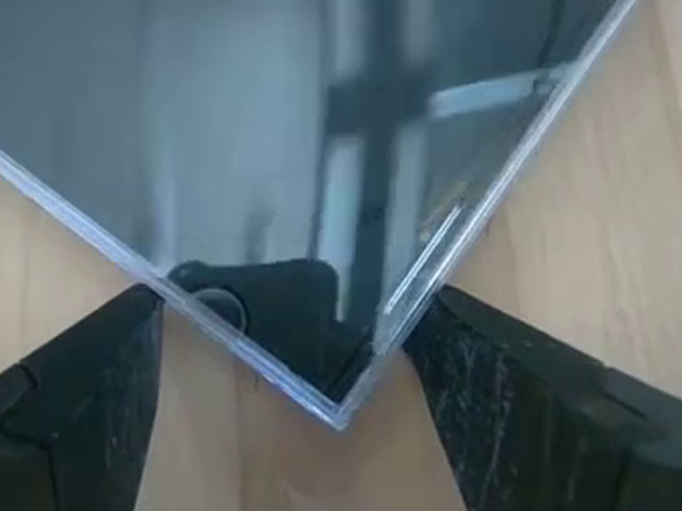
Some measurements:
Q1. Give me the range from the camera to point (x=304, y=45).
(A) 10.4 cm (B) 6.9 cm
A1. (A)

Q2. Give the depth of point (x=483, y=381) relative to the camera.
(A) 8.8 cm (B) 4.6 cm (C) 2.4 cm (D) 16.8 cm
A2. (A)

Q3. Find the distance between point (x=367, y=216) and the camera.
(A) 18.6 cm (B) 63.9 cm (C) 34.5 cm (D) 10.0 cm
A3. (D)

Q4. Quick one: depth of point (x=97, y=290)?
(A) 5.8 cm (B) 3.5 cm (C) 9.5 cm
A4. (C)

